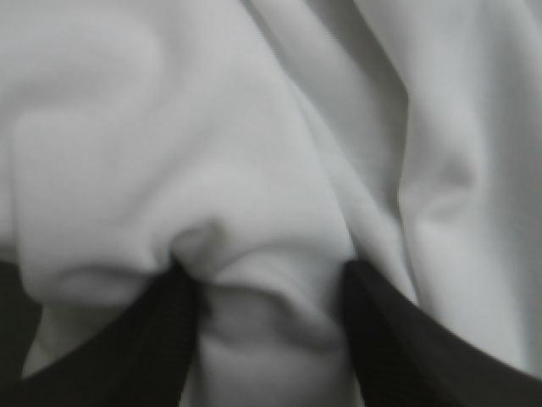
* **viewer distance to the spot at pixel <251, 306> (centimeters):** 11
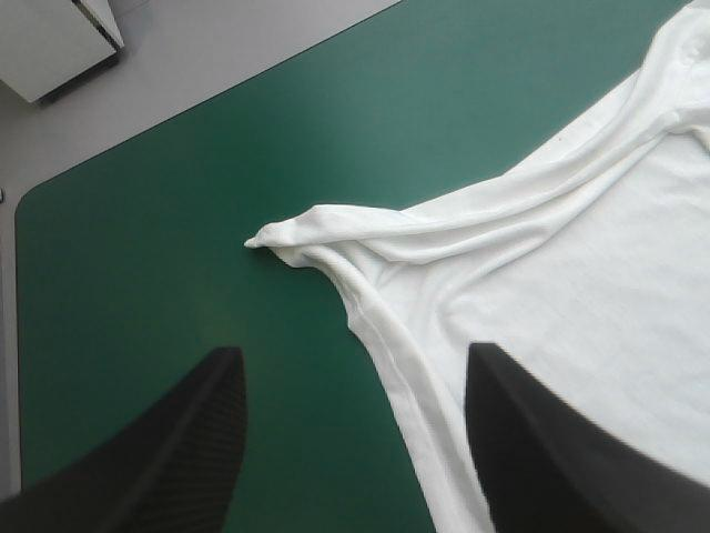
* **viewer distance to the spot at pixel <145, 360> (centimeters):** 52
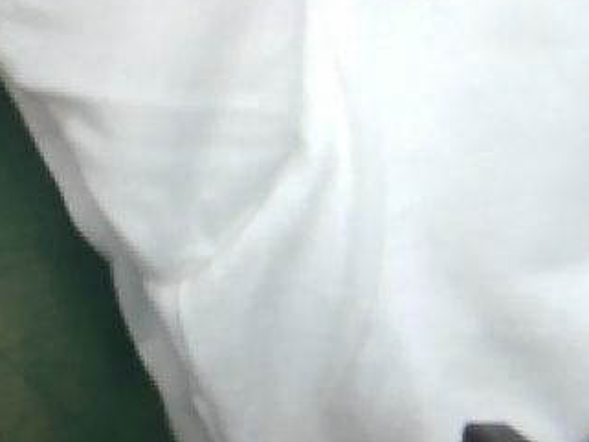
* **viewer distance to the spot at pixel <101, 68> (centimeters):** 13
